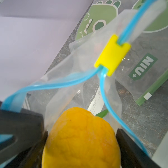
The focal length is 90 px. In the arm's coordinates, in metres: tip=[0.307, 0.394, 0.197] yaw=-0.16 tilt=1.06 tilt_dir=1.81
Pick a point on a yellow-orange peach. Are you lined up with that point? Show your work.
Yellow-orange peach: at (79, 147)
Where the gripper would land if lowered straight down: (81, 135)
Gap right in the picture ≈ 0.014 m, after correcting for the viewing angle (in raw pixels, the point is left of the landing spot)
Gap up in the picture ≈ -0.007 m
Picture right, in the arm's axes = (cos(yaw), sin(yaw)) = (cos(-0.16), sin(-0.16)) = (0.987, -0.159)
Picture up, in the arm's axes = (-sin(yaw), cos(yaw)) = (0.159, 0.987)
Move = gap right * picture right + gap up * picture up = 0.014 * (0.987, -0.159) + (-0.007) * (0.159, 0.987) = (0.013, -0.009) m
Target = tip + move = (0.307, 0.394) + (0.013, -0.009) = (0.320, 0.385) m
Length of the move = sqrt(0.013^2 + (-0.009)^2) = 0.016 m
Lined up (within 0.02 m)? 0.016 < 0.02, so yes
